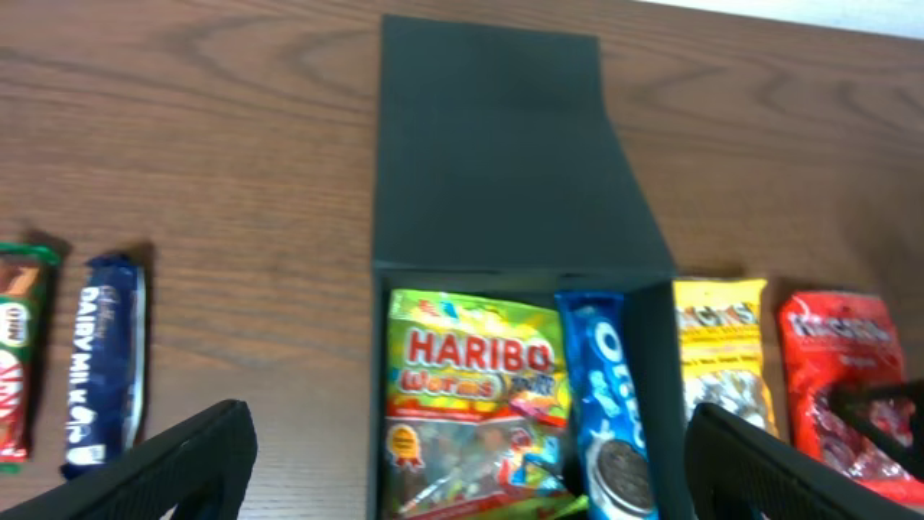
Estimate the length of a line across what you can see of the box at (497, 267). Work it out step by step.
True span ≈ 19.5 cm
Edges: (373, 267), (673, 267)
Span in the image = 673 − 373 = 300 px
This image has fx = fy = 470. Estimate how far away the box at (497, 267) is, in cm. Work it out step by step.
Distance = focal length × true span ÷ span in the image = 470 × 19.5 ÷ 300 = 30.6 cm
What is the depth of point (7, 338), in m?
0.284
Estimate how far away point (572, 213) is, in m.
0.330
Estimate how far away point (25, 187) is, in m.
0.328
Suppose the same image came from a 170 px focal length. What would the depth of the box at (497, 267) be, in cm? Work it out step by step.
Distance = focal length × true span ÷ span in the image = 170 × 19.5 ÷ 300 = 11.1 cm
